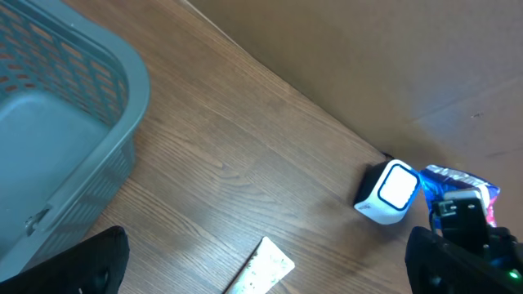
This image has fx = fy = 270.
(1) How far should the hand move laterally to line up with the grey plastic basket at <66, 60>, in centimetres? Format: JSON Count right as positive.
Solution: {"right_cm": -23.2}
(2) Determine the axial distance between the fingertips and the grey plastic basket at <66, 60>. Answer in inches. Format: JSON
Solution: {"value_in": 9.9}
